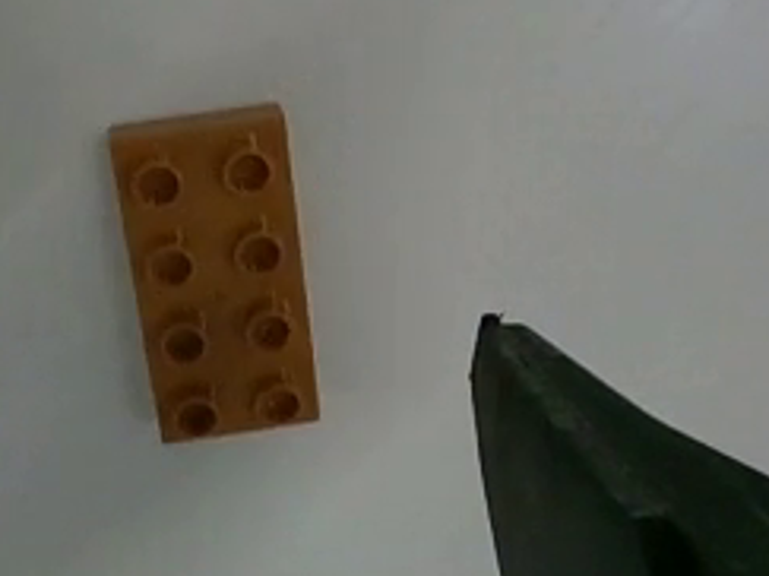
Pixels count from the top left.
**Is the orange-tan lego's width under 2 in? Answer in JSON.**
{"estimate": true}

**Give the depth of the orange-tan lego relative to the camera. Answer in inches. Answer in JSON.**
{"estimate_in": 9}

